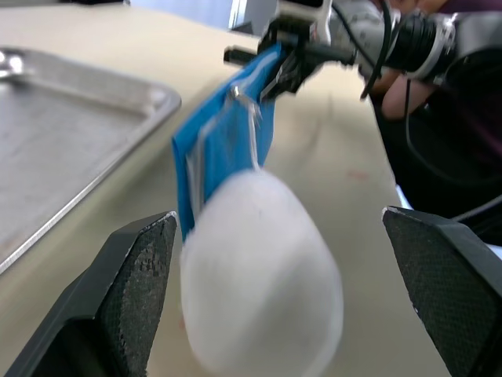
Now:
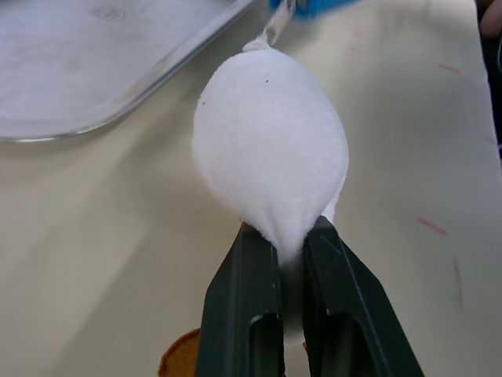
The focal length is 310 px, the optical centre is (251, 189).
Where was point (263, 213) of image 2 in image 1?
out of view
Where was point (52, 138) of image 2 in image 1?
out of view
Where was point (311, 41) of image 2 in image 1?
hidden
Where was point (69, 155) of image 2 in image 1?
out of view
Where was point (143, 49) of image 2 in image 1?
[8, 206]
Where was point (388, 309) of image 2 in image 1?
on the gripper
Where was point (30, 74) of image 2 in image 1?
out of view
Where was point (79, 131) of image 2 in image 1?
out of view
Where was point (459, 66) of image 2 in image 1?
[367, 170]
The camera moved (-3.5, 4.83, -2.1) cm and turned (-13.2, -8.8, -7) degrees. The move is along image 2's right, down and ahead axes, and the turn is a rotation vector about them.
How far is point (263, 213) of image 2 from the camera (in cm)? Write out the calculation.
Same point in image 1: out of view, so can't triangulate
Depth by eye: about 7.2 cm
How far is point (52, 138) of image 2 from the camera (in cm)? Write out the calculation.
Same point in image 1: out of view, so can't triangulate
Depth by eye: about 12.9 cm
